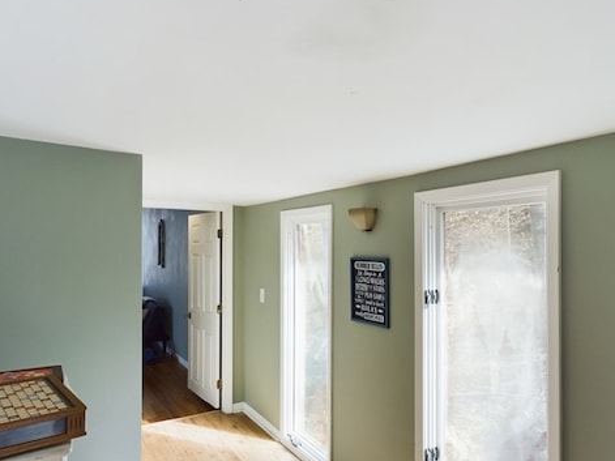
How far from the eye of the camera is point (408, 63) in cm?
105

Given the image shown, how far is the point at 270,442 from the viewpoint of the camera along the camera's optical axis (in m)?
3.82

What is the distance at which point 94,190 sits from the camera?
83.4 inches

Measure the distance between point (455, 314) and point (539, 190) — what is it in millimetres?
824

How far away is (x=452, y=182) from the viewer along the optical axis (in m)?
2.25

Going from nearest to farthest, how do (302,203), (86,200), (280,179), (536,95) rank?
(536,95) < (86,200) < (280,179) < (302,203)

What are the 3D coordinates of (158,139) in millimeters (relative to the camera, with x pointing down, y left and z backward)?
(-379, 619, -1855)

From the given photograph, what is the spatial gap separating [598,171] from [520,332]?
2.63 ft

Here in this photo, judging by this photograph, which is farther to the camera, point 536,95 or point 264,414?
point 264,414

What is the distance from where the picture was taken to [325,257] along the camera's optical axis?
3.42 m

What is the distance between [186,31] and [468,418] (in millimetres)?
2240

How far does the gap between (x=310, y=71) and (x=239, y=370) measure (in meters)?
3.93

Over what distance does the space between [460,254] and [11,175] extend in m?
2.18

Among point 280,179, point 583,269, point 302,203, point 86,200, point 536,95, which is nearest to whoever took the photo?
point 536,95

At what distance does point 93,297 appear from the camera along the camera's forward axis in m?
2.08

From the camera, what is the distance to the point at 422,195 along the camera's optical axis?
241 centimetres

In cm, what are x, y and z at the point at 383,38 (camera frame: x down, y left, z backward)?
(-41, -17, -93)

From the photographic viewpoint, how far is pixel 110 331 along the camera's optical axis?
211 centimetres

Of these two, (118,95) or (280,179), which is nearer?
(118,95)

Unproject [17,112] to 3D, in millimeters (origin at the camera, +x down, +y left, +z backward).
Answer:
(-403, 999, -1568)

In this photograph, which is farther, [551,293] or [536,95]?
[551,293]

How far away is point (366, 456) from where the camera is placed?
2.79m

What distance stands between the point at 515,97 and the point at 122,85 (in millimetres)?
1133
